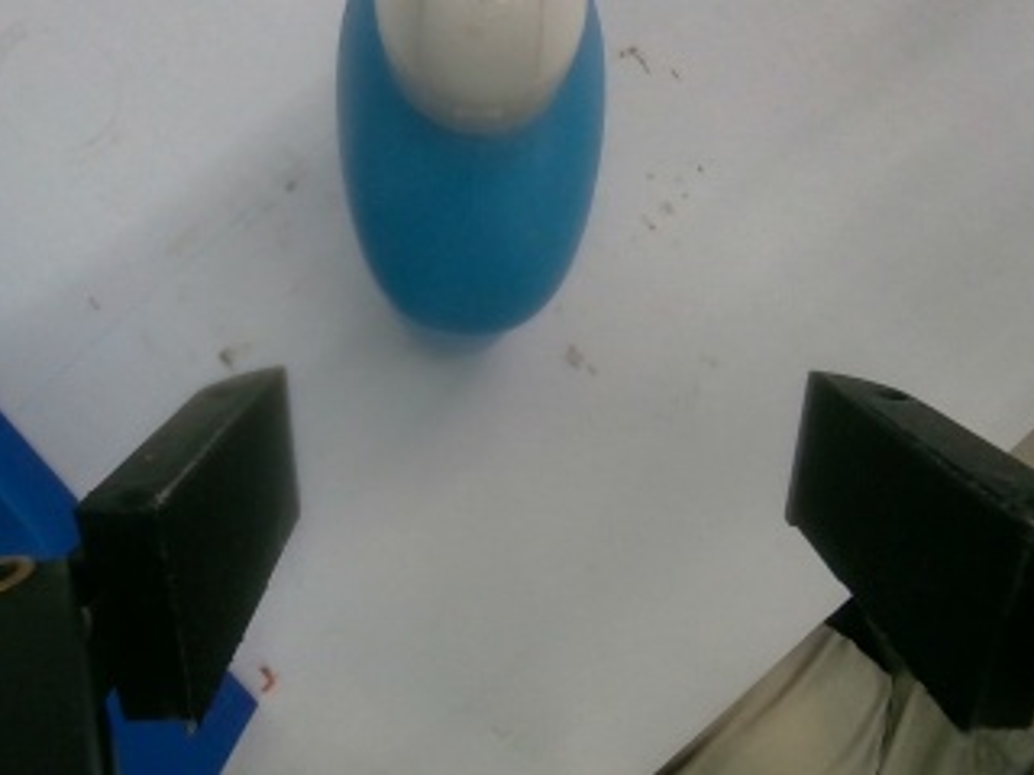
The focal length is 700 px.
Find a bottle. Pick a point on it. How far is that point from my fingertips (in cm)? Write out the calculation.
Where the fingertips would meet: pixel (535, 434), depth ≈ 11.4 cm
Bottle: pixel (466, 159), depth ≈ 11.9 cm
Forward = object depth - fingertip depth = 11.9 - 11.4 = 0.5 cm
Right of the fingertips ≈ -1.1 cm
Down from the fingertips ≈ -4.6 cm
Distance = sqrt(forward^2 + right^2 + down^2) = sqrt(0.5^2 + (-1.1)^2 + (-4.6)^2) = 4.8 cm
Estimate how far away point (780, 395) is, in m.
0.30
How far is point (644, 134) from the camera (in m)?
0.30
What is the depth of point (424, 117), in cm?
11.5
